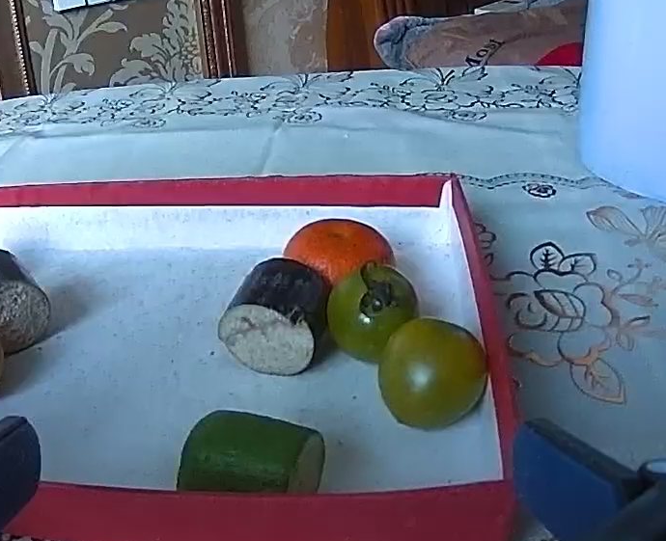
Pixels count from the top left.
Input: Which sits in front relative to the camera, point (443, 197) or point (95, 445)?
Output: point (95, 445)
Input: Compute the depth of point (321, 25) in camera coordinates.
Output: 127.5 cm
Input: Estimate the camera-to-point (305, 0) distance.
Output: 123.6 cm
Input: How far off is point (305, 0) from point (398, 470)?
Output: 116.3 cm
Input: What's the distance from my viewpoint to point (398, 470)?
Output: 21.1 cm
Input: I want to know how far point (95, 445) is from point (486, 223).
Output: 21.9 cm
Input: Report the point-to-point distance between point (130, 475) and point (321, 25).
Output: 118.4 cm
